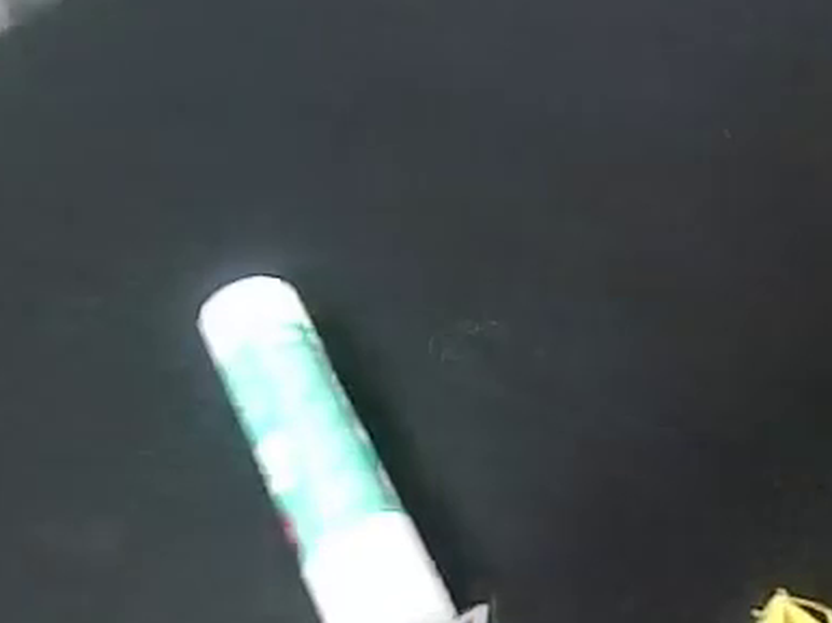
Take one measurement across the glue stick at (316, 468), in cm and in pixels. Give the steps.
Real size ≈ 2.0 cm
Opposite edges: (268, 491), (372, 443)
Size in pixels = √((372 - 268)² + (491 - 443)²) = 115 px
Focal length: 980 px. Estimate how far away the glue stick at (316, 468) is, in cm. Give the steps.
Distance from the camera = focal length · real size / size in pixels = 980 · 2.0 / 115 = 17.0 cm
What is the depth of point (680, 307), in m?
0.20
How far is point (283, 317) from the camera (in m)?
0.19
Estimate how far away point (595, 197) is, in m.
0.21
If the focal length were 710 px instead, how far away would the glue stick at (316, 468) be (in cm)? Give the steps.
Distance from the camera = focal length · real size / size in pixels = 710 · 2.0 / 115 = 12.3 cm
